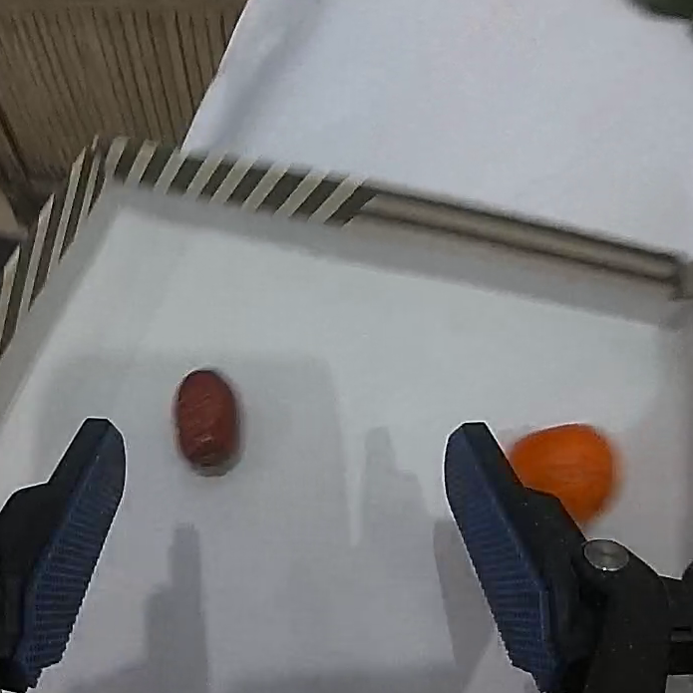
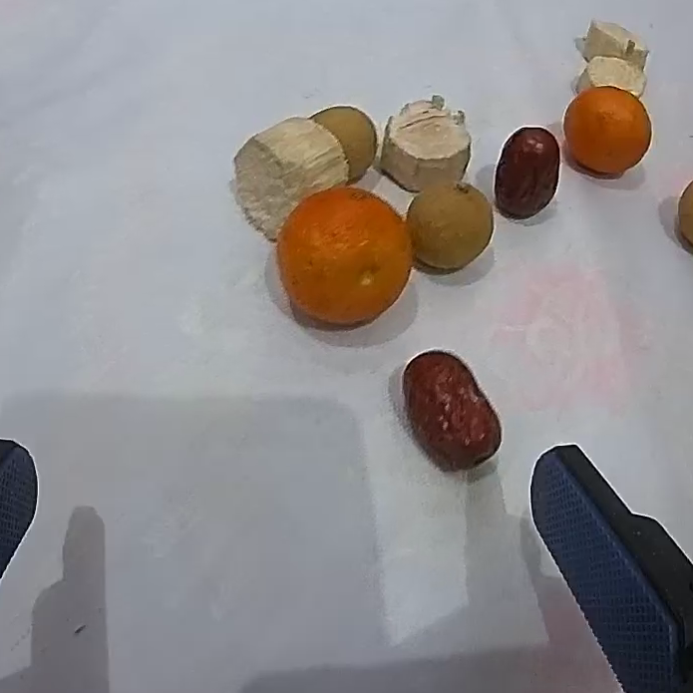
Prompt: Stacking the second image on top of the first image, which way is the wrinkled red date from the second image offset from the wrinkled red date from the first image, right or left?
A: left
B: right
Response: B

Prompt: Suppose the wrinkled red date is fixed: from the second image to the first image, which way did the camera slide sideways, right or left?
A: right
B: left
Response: A

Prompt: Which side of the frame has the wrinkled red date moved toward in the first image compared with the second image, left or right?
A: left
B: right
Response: A

